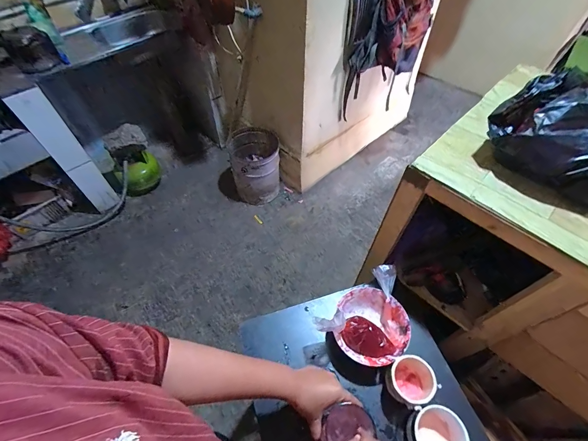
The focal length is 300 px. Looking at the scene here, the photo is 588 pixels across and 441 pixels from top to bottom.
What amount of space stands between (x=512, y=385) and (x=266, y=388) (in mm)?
700

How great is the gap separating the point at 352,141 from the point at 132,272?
1.58 meters

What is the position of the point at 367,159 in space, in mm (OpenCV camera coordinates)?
(519, -434, 2101)

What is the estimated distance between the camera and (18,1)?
4.498 ft

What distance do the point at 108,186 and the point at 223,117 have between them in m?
0.84

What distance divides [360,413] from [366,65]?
144.5 cm

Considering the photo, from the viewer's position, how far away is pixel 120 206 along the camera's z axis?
1.84 metres

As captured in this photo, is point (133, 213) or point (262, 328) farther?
point (133, 213)

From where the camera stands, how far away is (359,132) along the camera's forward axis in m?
2.05

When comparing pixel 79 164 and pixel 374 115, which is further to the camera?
pixel 374 115

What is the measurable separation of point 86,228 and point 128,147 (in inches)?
22.25

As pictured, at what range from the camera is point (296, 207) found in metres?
1.89

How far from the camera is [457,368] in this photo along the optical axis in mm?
824

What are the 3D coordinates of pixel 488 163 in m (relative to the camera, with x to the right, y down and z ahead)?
(0.353, -0.104, 0.539)

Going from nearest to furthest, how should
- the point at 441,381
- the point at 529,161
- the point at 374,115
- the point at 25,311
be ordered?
the point at 25,311, the point at 529,161, the point at 441,381, the point at 374,115

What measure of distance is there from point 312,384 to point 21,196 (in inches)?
79.76

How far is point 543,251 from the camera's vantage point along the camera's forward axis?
46.3 cm

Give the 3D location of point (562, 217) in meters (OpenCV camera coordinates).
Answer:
(0.429, -0.006, 0.474)

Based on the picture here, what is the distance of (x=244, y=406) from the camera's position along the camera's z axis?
1.21 metres

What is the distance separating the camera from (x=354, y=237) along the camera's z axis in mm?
1731

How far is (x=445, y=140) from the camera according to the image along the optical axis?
587mm

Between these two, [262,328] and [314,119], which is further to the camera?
[314,119]

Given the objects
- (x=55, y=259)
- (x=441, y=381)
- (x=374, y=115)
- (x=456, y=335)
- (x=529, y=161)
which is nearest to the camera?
(x=529, y=161)
